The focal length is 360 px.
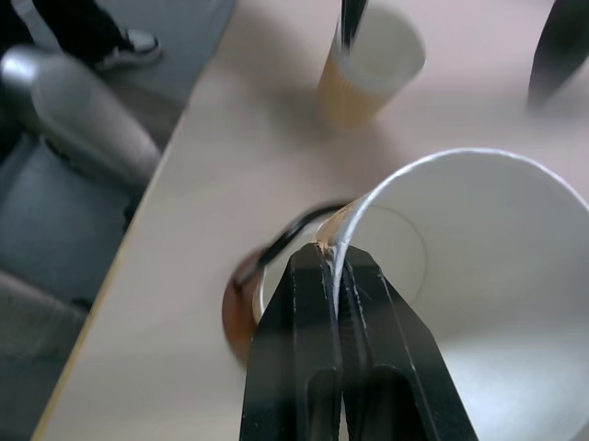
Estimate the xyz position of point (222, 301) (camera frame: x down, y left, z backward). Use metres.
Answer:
(0.059, 0.048, -0.261)

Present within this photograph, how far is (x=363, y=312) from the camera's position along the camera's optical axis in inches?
2.52

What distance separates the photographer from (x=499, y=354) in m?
0.109

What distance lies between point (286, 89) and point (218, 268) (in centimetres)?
17.5

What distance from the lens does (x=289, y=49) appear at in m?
0.346

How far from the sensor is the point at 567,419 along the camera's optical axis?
3.53 inches

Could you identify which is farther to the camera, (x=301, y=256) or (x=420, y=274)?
(x=420, y=274)

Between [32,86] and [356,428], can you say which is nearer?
[356,428]

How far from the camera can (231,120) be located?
30.8cm

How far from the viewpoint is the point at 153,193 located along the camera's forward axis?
27.3 centimetres

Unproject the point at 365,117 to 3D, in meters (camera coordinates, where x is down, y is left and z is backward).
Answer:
(-0.088, -0.064, -0.307)

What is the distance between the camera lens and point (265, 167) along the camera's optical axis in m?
0.302

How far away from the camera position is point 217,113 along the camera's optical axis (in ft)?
1.007

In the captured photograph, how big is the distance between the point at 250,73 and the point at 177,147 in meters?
0.100

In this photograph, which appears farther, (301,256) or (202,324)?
(202,324)

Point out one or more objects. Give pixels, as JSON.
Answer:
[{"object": "lone cup", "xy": [368, 62]}]

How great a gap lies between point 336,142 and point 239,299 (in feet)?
0.534

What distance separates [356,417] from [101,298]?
231 millimetres
